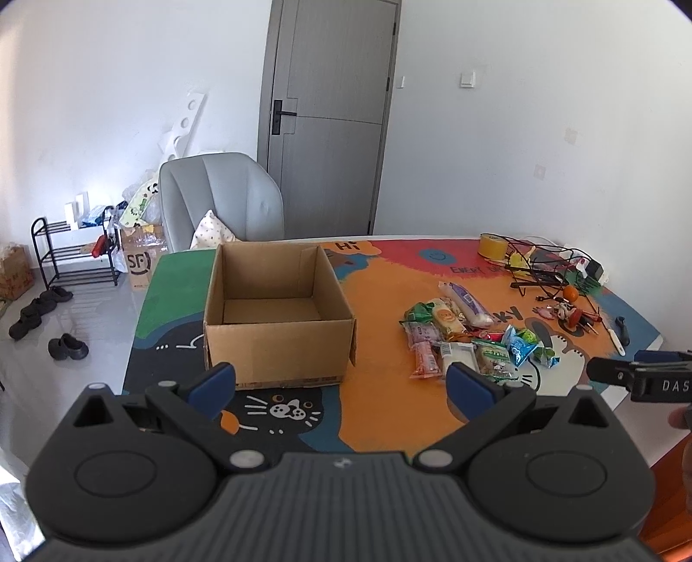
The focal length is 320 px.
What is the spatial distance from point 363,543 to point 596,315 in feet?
2.64

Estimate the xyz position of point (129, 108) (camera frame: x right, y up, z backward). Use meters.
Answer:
(-1.310, 1.109, -1.431)

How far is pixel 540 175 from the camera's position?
0.99 meters

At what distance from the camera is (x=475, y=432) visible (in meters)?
0.07

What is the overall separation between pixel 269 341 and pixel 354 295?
0.910 feet

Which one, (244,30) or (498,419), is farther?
(244,30)

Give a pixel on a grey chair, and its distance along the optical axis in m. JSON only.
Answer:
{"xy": [221, 198], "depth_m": 1.034}

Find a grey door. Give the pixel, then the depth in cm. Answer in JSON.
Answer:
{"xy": [328, 116], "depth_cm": 191.9}

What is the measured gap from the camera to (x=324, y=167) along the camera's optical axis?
6.864 feet

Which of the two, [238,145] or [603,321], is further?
[238,145]

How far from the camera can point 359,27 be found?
5.368 ft

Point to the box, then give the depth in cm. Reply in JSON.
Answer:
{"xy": [276, 308], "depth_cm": 49.6}

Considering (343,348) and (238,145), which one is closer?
(343,348)

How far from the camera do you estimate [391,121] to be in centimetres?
199.4

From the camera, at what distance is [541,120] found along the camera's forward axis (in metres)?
0.92

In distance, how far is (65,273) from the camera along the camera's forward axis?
5.617 ft

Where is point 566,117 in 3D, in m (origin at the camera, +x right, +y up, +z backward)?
(0.797, 0.608, -0.813)

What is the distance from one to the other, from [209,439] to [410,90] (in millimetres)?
2154

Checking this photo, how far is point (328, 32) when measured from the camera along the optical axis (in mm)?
1603

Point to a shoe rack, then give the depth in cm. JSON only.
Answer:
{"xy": [73, 250], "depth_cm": 166.4}

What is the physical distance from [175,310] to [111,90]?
75.17 inches
